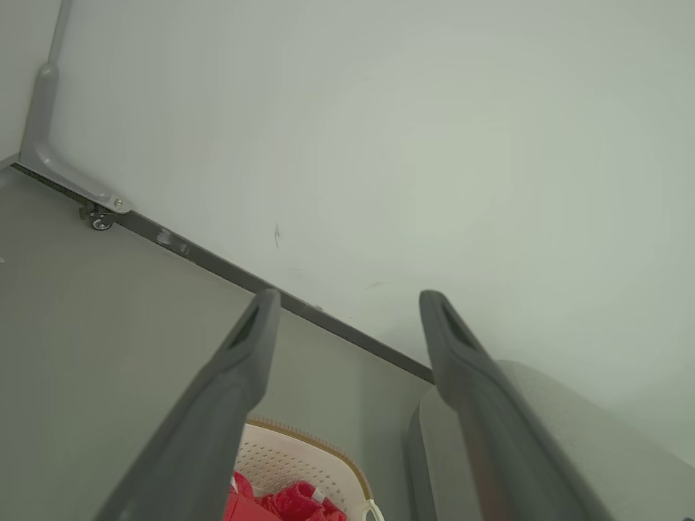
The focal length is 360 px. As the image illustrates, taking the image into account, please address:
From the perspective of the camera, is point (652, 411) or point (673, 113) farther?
point (652, 411)

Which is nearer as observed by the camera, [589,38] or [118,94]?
[589,38]

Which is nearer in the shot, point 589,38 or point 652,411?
point 589,38

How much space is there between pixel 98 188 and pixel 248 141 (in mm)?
322

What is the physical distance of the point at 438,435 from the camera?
670mm

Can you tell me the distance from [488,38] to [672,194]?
53.2 cm

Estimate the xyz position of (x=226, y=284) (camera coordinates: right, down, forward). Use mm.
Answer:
(-289, 59, 839)

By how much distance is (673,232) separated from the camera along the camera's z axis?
0.767m

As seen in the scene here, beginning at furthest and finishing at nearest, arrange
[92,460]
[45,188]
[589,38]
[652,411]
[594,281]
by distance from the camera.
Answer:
1. [652,411]
2. [594,281]
3. [45,188]
4. [589,38]
5. [92,460]

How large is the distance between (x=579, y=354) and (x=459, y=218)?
23.94 inches

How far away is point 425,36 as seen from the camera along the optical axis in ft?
1.981

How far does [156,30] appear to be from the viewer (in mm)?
601

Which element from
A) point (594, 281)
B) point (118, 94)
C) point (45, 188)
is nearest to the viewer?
point (118, 94)

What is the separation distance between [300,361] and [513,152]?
2.114 feet

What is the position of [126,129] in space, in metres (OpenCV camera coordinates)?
(-0.425, -0.253, 0.681)

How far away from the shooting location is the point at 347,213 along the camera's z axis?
772 mm

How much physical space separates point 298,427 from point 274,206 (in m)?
0.461

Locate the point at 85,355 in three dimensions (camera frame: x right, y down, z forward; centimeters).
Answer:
(-41.2, 15.0, 54.0)

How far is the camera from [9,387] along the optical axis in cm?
45.2

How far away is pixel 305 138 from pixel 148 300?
43.9 centimetres

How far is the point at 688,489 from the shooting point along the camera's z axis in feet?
2.334

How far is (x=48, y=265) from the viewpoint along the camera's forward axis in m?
0.604

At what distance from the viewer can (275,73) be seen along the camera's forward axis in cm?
63.7
